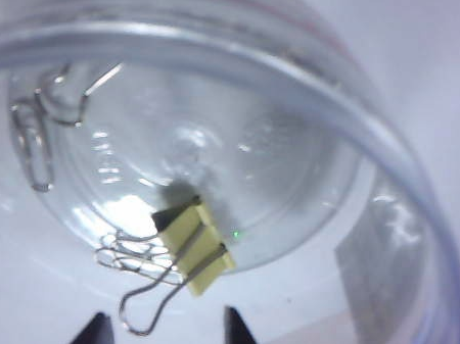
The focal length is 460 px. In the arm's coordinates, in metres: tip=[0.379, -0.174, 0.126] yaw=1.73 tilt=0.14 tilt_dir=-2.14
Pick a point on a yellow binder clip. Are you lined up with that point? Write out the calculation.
Yellow binder clip: pixel (194, 245)
Where the gripper would land: (198, 208)
Error right in the picture ≈ -0.001 m
Error up in the picture ≈ -0.013 m
Picture right, in the arm's axes = (cos(yaw), sin(yaw)) = (cos(1.73), sin(1.73)) = (-0.159, 0.987)
Picture up, in the arm's axes = (-sin(yaw), cos(yaw)) = (-0.987, -0.159)
Move = error right * picture right + error up * picture up = -0.001 * (-0.159, 0.987) + (-0.013) * (-0.987, -0.159) = (0.013, 0.001) m
Target = tip + move = (0.379, -0.174) + (0.013, 0.001) = (0.392, -0.173) m
Distance to move = sqrt(0.013^2 + 0.001^2) = 0.013 m
Lined up (within 0.02 m)? 0.013 < 0.02, so yes
